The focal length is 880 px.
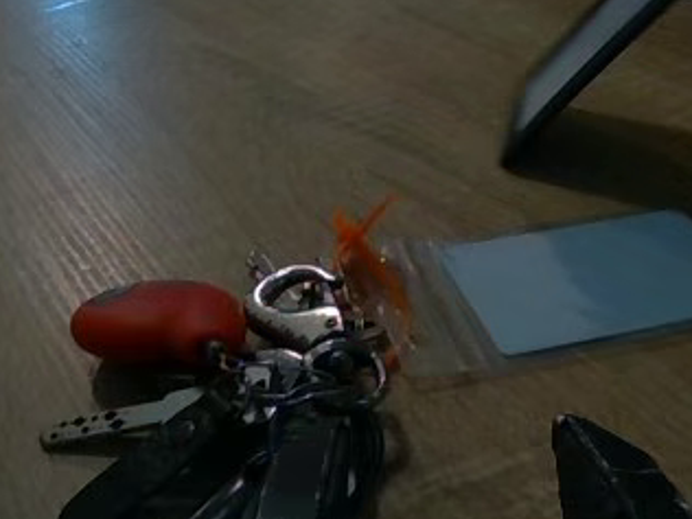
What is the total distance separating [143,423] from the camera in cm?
20.5

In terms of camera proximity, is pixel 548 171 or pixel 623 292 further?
pixel 548 171

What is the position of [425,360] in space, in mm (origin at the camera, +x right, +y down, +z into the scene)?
(21, 27, 232)

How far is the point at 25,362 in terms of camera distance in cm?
23.4

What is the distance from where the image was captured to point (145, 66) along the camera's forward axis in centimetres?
40.8

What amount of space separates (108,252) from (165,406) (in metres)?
0.084

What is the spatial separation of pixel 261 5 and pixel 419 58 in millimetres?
110

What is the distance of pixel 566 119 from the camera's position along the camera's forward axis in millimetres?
355

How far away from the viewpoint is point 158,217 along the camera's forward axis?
0.295 m

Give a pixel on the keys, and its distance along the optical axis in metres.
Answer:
(222, 375), 0.206 metres

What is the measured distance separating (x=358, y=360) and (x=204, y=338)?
37 mm

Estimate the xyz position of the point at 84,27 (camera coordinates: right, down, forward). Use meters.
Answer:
(-0.128, -0.114, 0.454)

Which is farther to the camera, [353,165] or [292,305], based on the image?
[353,165]

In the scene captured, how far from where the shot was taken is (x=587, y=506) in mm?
96

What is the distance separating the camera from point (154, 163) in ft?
1.077

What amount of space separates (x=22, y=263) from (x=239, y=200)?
72mm

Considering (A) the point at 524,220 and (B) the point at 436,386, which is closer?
(B) the point at 436,386

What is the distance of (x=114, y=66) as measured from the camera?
16.13 inches
